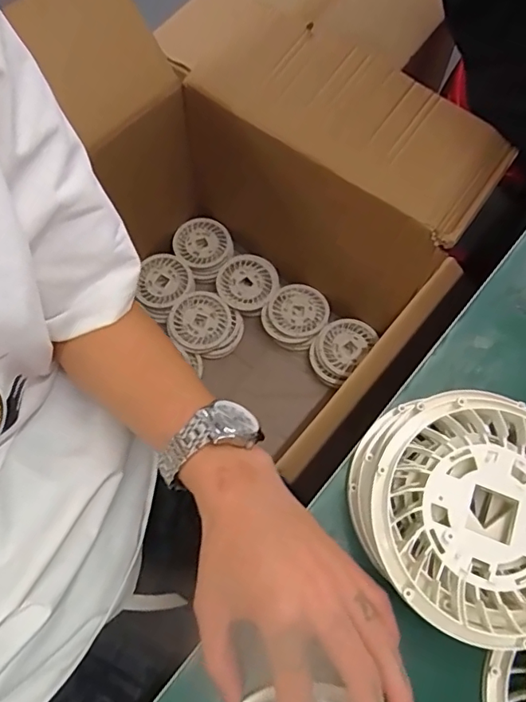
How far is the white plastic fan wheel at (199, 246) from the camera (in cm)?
119.2
